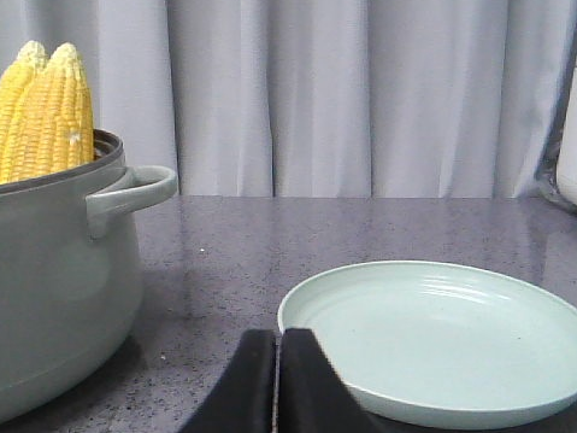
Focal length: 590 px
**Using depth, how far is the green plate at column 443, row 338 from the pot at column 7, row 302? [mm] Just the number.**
272

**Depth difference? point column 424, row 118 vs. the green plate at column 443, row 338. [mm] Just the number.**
352

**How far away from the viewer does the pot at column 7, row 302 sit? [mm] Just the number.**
286

